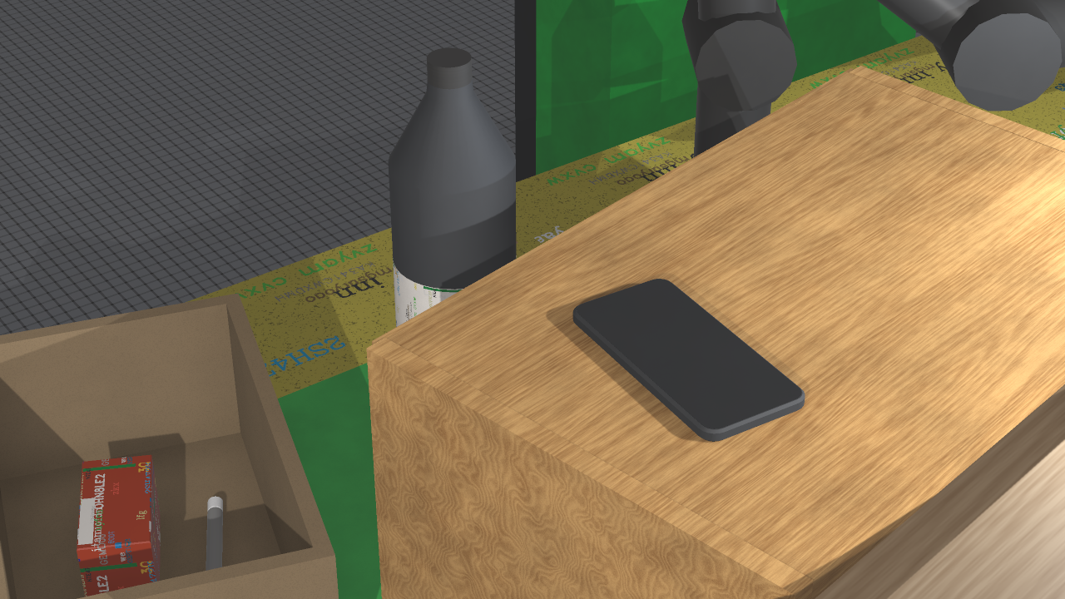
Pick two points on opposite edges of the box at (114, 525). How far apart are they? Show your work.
Actual span: about 5.6 cm
Endpoints: (78, 529), (160, 521)
Span in pixels = sqrt((160 - 78)^2 + (529 - 521)^2) = 82 px
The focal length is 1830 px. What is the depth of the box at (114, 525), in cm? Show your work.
Depth = focal length * actual span / span in pixels = 1830 * 5.6 / 82 = 125.0 cm
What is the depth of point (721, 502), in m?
0.937
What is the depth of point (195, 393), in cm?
135.2
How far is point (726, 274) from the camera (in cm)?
111.6
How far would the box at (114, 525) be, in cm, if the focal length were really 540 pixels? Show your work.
Depth = focal length * actual span / span in pixels = 540 * 5.6 / 82 = 36.9 cm
